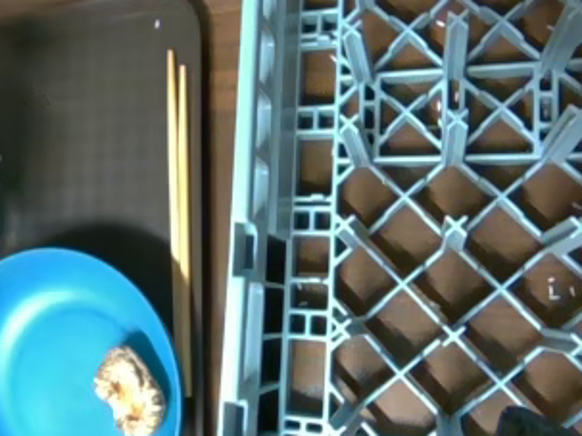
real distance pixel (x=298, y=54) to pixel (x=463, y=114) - 11.7 centimetres
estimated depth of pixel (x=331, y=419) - 38.8 centimetres
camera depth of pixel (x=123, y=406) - 41.2 centimetres
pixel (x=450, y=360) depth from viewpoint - 39.4 centimetres
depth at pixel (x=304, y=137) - 42.5 centimetres
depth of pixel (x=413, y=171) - 41.1 centimetres
